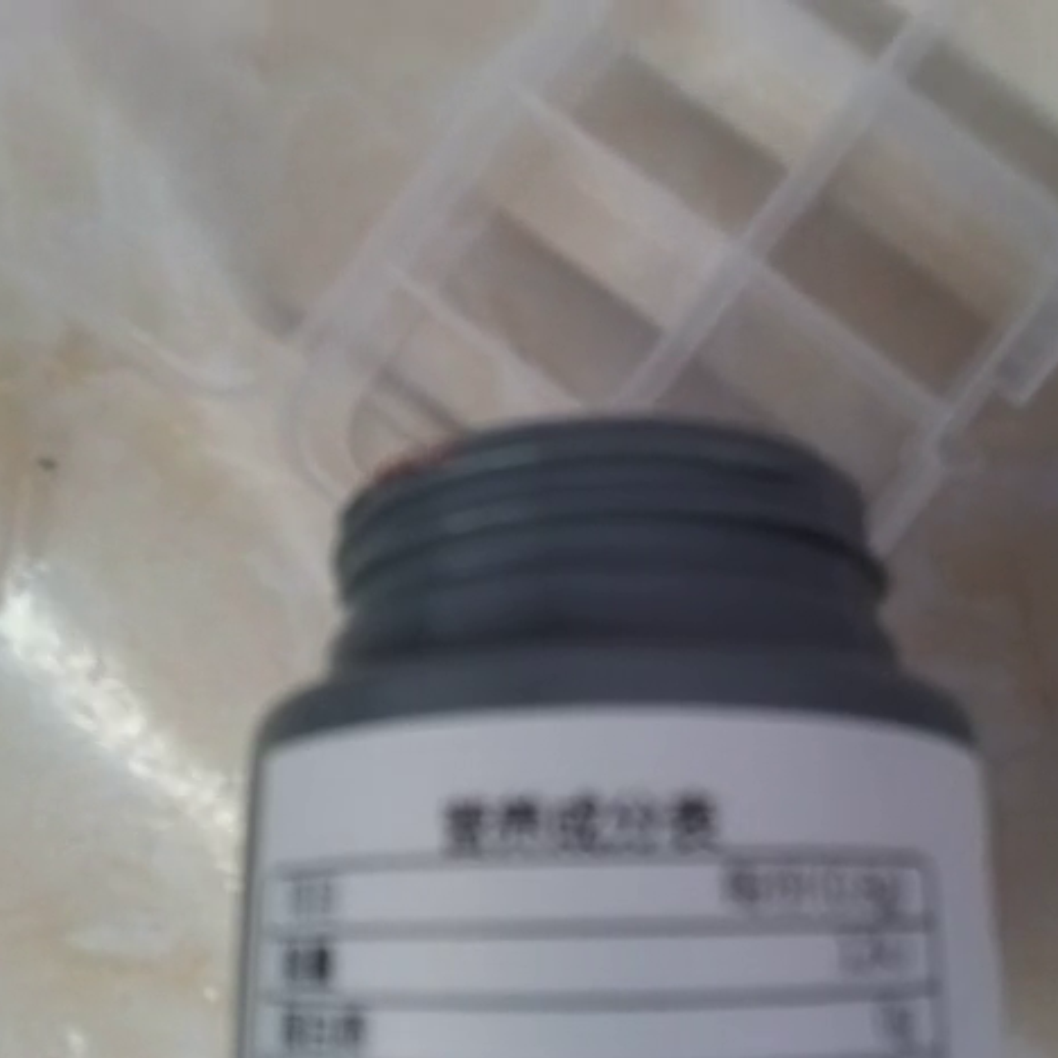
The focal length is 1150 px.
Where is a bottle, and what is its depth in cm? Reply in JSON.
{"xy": [616, 812], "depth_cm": 5.5}
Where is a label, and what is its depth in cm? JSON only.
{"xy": [566, 894], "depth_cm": 5.3}
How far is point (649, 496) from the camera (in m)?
0.07
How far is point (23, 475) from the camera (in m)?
0.16
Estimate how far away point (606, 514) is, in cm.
6.8
